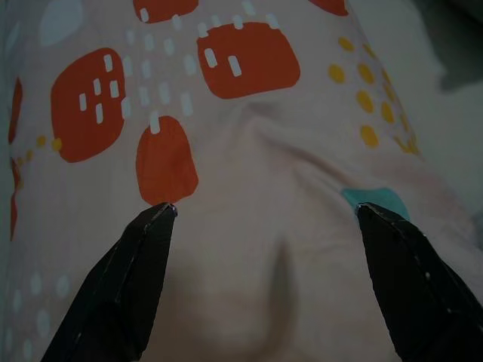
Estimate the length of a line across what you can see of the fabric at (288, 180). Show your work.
Real span ≈ 31.7 cm
Endpoints: (16, 180), (440, 180)
Apparent span = 440 − 16 = 424 px
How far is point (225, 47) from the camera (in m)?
0.213
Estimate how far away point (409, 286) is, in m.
0.076
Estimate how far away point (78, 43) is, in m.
0.245
